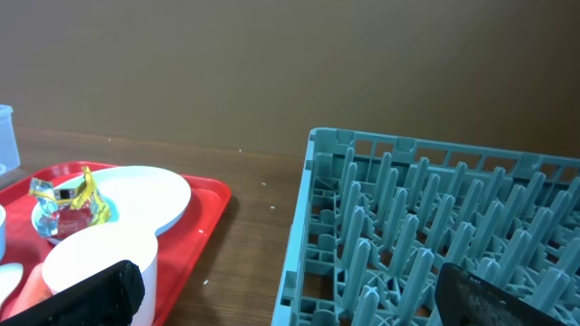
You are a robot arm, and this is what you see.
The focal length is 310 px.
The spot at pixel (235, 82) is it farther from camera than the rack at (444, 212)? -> Yes.
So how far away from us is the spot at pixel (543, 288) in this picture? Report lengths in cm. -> Around 25.7cm.
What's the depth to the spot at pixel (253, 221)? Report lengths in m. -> Around 0.429m.
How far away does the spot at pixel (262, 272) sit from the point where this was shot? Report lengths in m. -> Around 0.347m.
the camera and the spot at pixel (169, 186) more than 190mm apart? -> Yes.
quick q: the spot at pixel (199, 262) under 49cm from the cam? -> Yes.
